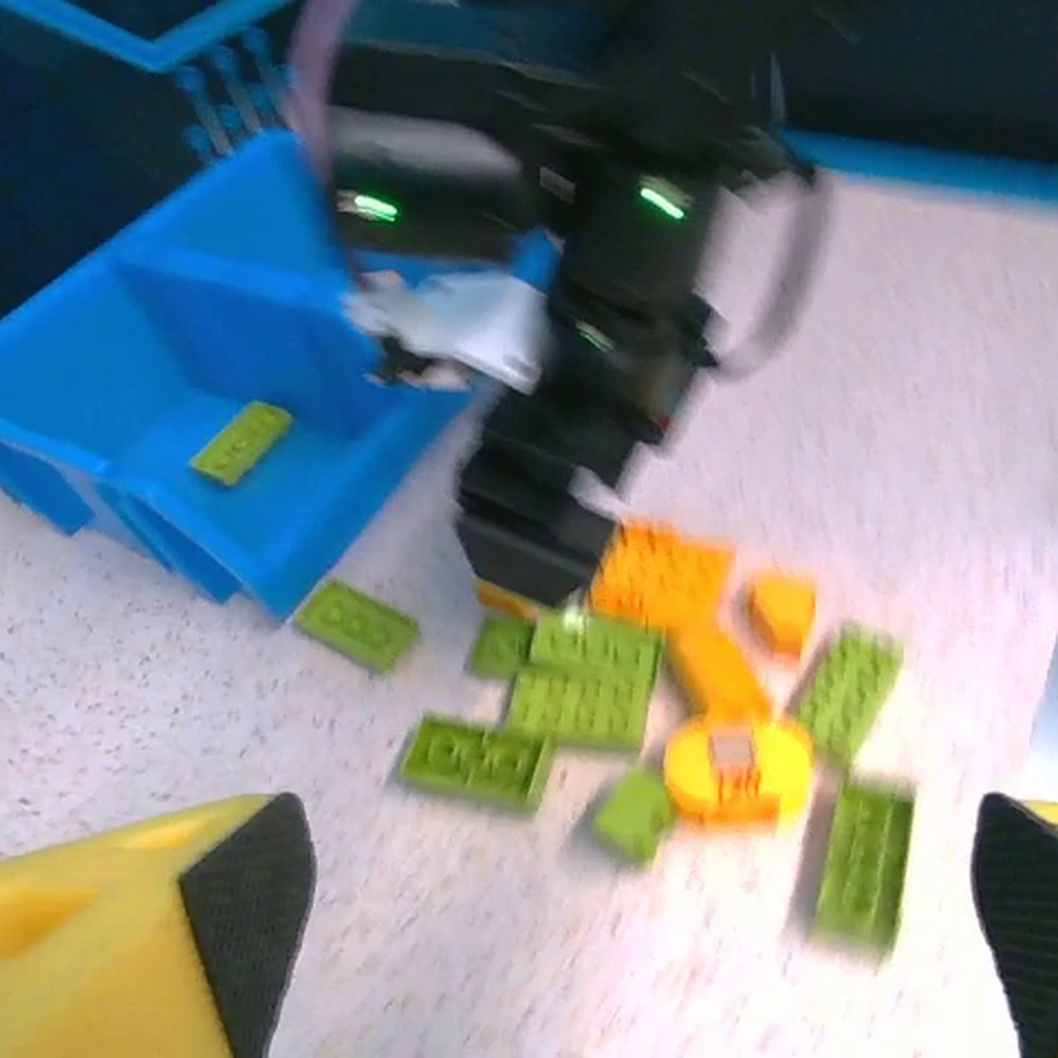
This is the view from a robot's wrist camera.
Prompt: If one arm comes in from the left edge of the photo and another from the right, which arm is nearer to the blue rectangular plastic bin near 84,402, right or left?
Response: left

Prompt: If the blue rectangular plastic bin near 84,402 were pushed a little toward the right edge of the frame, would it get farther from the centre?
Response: no

